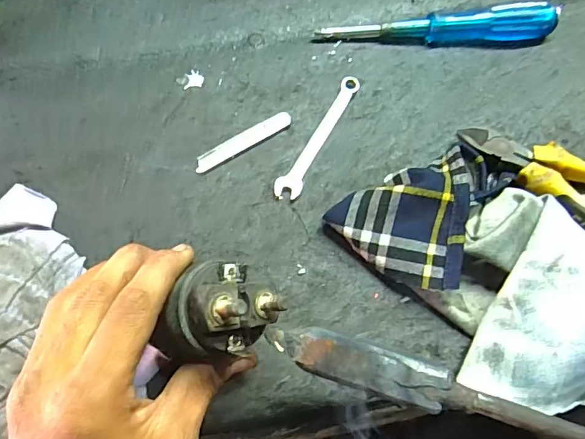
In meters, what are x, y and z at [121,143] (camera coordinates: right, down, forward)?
(-0.126, -0.056, 0.357)

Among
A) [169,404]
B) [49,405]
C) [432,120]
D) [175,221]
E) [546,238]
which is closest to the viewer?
[49,405]

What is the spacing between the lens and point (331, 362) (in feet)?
0.73

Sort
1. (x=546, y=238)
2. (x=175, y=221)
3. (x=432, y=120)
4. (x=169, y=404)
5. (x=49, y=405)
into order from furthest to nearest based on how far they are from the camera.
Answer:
1. (x=432, y=120)
2. (x=175, y=221)
3. (x=546, y=238)
4. (x=169, y=404)
5. (x=49, y=405)

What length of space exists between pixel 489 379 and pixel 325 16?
30.7 centimetres

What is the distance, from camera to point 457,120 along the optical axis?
1.207 feet

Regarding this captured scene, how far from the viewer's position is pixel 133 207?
33.7 cm

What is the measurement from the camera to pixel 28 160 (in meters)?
0.35

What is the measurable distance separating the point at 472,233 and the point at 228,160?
0.17m

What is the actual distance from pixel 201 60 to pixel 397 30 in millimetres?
160

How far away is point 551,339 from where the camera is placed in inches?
10.99

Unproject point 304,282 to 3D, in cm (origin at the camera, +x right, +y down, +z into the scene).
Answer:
(0.8, 4.1, 31.3)

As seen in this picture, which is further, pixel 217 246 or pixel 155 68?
pixel 155 68

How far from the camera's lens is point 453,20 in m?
0.39

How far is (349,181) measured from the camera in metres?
0.35

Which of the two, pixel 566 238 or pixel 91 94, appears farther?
pixel 91 94

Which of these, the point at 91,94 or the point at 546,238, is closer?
the point at 546,238

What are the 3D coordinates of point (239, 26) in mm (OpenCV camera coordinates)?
(-43, -159, 399)

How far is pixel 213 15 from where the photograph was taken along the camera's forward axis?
1.325 feet

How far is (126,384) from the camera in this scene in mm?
205

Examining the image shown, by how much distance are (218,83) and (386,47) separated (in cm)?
14.1

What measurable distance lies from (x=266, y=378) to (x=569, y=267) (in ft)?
0.64

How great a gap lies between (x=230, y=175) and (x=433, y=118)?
0.531ft
